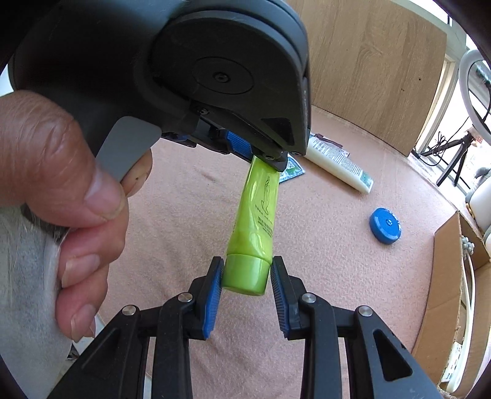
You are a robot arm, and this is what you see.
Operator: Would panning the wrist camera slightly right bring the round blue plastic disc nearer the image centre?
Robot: yes
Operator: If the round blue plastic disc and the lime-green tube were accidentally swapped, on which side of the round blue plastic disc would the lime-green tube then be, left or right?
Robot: right
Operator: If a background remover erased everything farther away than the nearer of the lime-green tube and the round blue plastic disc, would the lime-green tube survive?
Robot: yes
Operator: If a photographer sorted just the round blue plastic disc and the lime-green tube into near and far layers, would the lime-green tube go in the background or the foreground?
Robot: the foreground
